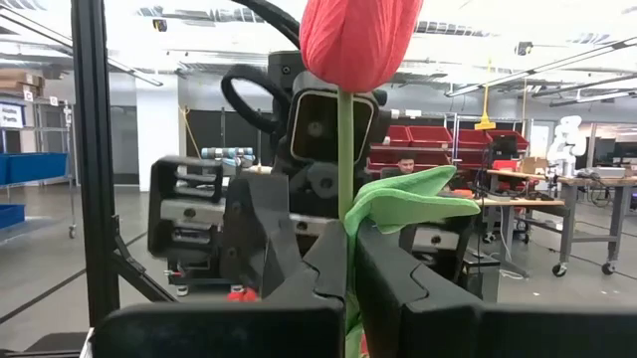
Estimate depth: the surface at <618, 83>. Roughly 4.92 meters
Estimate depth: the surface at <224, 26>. Roughly 4.30 meters
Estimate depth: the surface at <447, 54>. Roughly 4.59 meters
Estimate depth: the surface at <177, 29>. Roughly 4.28 meters
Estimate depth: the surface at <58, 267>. Roughly 2.96 meters
